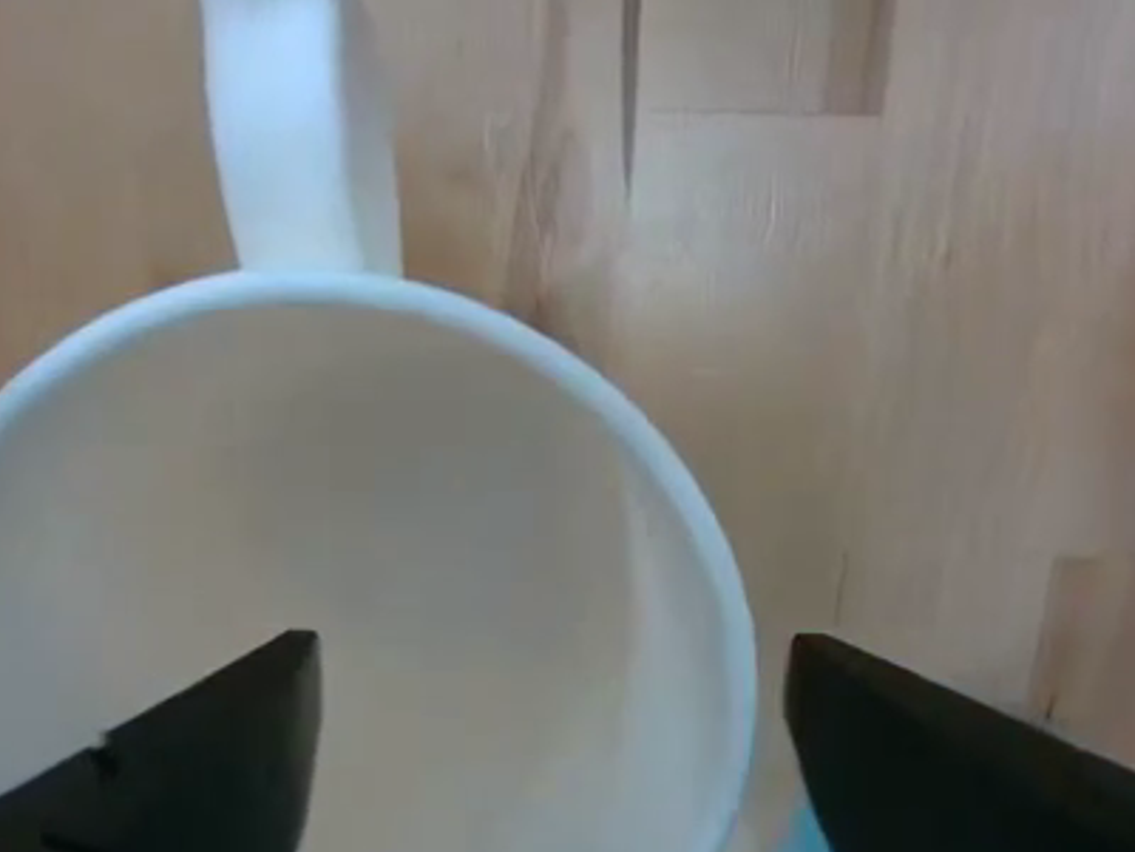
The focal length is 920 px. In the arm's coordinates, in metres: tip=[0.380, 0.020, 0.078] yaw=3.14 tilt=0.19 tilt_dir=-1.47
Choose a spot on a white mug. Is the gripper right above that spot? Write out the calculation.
White mug: at (455, 543)
Spot straight below the gripper: (536, 562)
Gap right in the picture ≈ -0.015 m
Gap up in the picture ≈ 0.004 m
Picture right, in the arm's axes = (cos(yaw), sin(yaw)) = (cos(3.14), sin(3.14)) = (-1.000, 0.002)
Picture up, in the arm's axes = (-sin(yaw), cos(yaw)) = (-0.002, -1.000)
Move = gap right × picture right + gap up × picture up = -0.015 × (-1.000, 0.002) + 0.004 × (-0.002, -1.000) = (0.015, -0.004) m
Target = tip + move = (0.380, 0.020) + (0.015, -0.004) = (0.395, 0.016) m
Distance to move = √(0.015² + (-0.004)²) = 0.016 m
Lined up (within 0.02 m)? 0.016 < 0.02, so yes
